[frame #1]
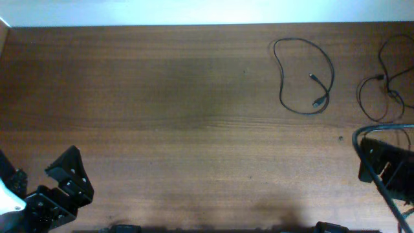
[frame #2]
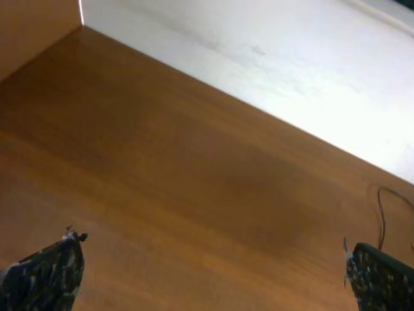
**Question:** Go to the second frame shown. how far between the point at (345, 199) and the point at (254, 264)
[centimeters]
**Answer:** I get 34.3 centimeters.

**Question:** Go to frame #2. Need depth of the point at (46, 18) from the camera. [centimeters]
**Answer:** Estimated at 72.4 centimeters.

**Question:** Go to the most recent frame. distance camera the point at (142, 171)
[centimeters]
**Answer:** It's about 64.1 centimeters away.

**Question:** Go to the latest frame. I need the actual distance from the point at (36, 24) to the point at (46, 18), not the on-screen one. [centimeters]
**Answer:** Close to 3.2 centimeters.

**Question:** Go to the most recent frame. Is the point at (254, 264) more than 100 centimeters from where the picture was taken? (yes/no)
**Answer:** no

